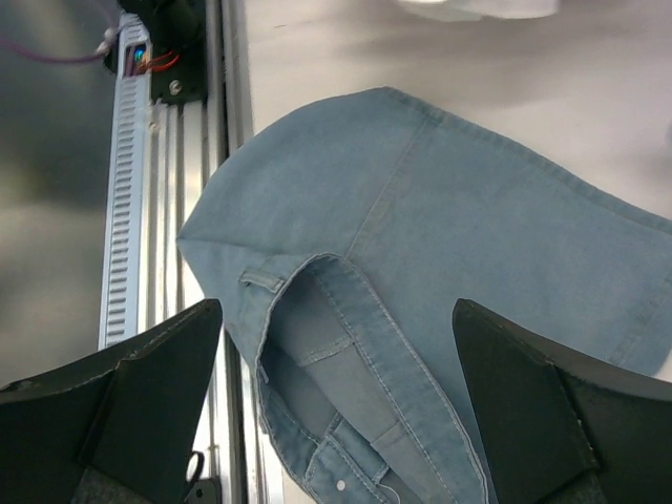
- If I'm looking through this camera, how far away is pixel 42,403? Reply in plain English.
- Maybe 6.2 cm.
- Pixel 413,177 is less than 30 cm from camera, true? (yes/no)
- no
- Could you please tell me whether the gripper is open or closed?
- The gripper is open.
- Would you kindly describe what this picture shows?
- A blue-grey garment with visible stitching lies partly folded on a pale surface beside a metal rail, with two dark gripper fingers in the foreground.
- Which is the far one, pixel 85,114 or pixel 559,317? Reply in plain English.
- Pixel 85,114, it's more distant.
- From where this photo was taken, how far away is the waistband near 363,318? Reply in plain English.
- The depth is 38.7 cm.
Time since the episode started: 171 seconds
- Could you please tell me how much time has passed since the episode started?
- 171 seconds have passed since the episode started.
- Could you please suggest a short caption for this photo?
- Gripper above a blue-grey garment
